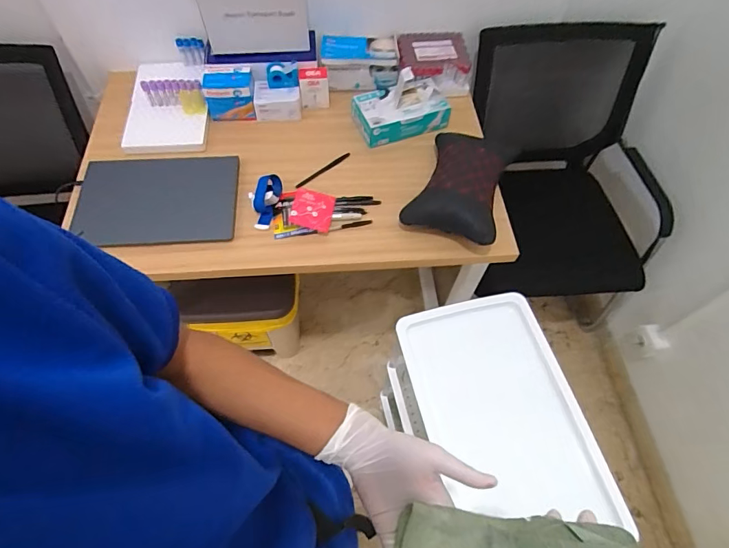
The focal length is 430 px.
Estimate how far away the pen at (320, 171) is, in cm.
93.6
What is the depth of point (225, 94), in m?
0.939
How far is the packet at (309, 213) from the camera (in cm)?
86.4
